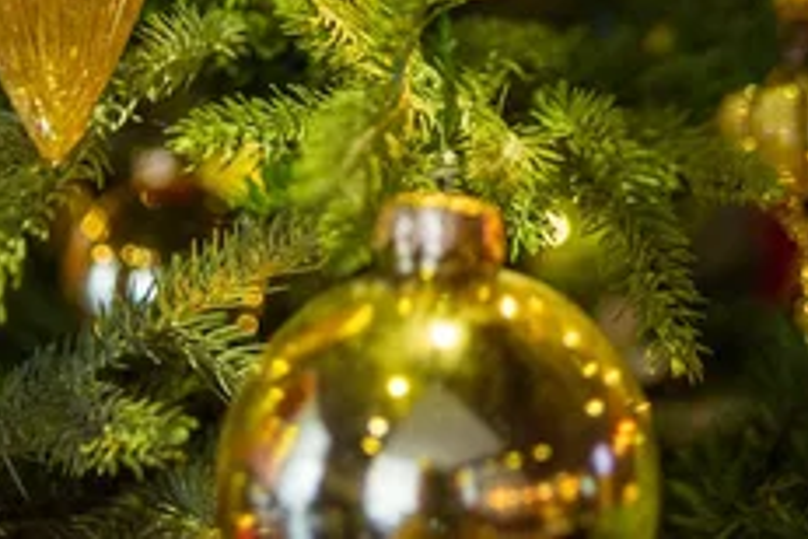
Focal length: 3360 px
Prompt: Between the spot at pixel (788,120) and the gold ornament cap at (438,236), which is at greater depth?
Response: The spot at pixel (788,120).

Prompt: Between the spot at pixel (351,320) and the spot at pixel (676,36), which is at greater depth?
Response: The spot at pixel (676,36).

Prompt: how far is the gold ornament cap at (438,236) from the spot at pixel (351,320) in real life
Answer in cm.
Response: 2.6 cm.

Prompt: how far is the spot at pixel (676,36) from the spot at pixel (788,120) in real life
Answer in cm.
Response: 9.2 cm.

